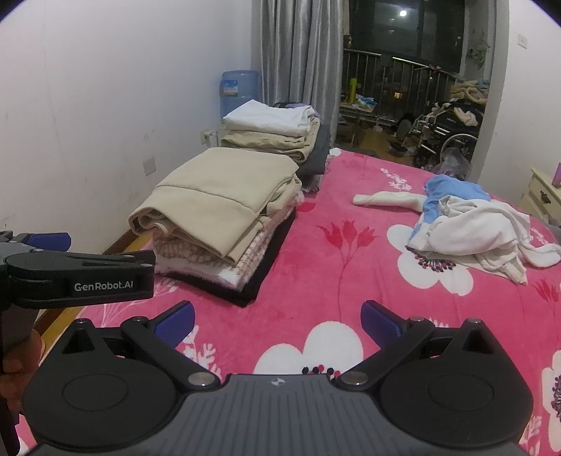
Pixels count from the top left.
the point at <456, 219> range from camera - 46.2 cm
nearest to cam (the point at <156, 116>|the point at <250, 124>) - the point at <250, 124>
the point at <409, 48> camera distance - 224.3 cm
